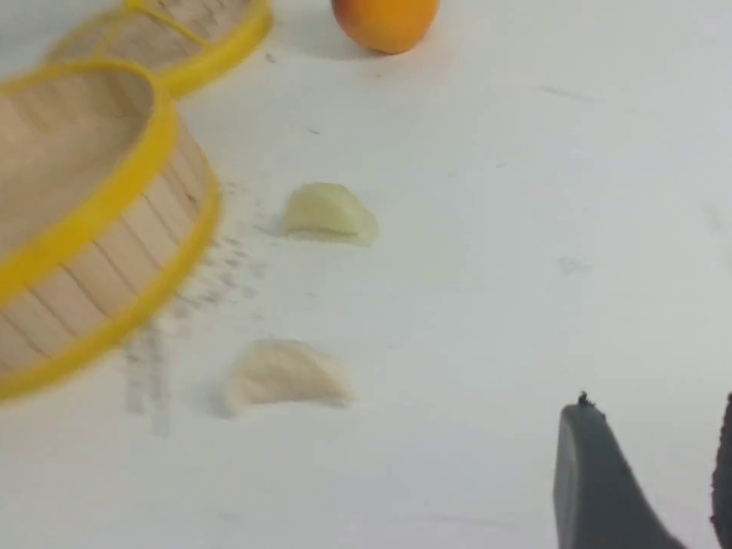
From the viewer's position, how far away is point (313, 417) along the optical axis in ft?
0.95

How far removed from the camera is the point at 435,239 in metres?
0.35

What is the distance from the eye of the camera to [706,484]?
0.735 ft

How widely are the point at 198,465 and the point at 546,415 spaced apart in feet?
0.47

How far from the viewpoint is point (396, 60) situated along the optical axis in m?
0.50

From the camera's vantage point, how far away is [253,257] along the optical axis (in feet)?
1.23

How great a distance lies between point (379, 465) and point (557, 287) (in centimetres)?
11.1

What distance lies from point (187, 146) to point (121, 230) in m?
0.08

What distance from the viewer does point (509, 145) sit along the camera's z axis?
39.2cm

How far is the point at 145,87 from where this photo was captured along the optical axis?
0.41 meters

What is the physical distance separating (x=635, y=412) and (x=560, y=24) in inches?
13.00

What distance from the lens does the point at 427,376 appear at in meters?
0.29

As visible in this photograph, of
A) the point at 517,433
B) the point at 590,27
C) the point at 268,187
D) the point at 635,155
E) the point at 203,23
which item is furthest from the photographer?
the point at 203,23

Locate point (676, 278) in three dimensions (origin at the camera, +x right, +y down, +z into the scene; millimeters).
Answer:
(131, 2, 291)

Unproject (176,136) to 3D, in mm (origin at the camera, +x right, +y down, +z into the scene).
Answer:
(-110, -81, 406)

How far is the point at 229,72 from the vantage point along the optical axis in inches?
21.82

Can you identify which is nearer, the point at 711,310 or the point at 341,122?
the point at 711,310

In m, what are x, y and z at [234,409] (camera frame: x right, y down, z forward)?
(-0.058, 0.059, 0.304)

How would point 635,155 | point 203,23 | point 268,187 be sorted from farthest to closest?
point 203,23 → point 268,187 → point 635,155

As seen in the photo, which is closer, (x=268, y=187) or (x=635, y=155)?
(x=635, y=155)

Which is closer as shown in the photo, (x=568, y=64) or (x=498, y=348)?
(x=498, y=348)

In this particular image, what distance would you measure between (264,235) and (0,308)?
13.4 cm

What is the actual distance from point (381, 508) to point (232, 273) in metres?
0.16
